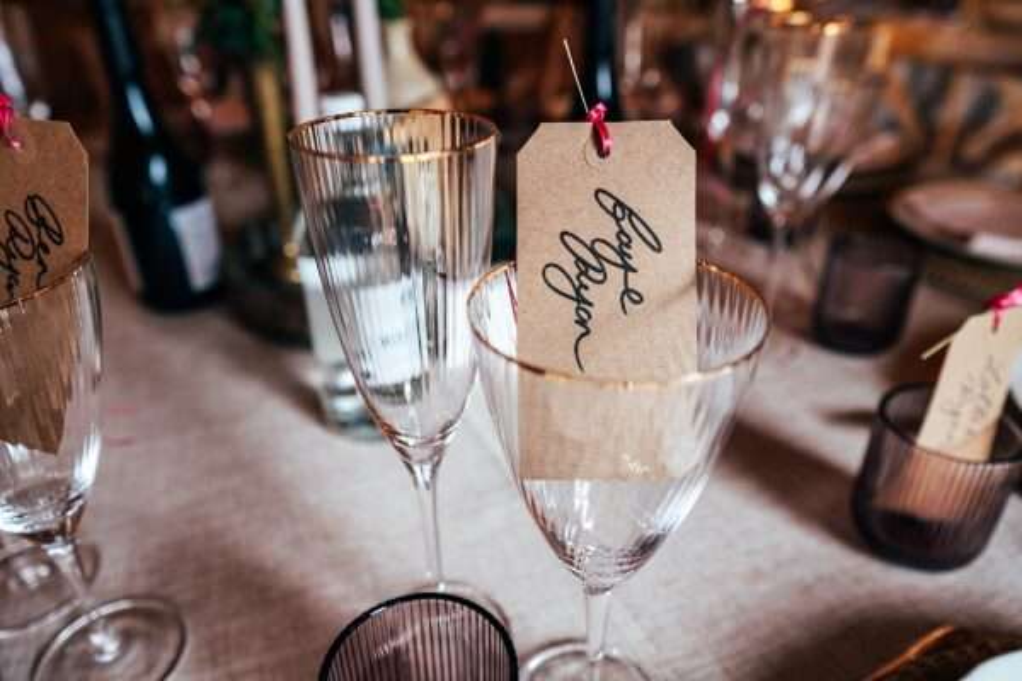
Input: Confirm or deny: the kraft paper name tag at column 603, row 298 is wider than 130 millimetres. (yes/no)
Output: No.
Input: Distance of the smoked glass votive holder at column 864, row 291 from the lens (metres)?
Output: 0.616
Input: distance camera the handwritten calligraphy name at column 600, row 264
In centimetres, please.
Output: 33.5
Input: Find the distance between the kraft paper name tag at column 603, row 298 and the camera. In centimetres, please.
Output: 33.7
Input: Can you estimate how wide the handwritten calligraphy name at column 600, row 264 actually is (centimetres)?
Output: 3.3
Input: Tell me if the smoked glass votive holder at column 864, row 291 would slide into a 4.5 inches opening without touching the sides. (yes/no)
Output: Yes.
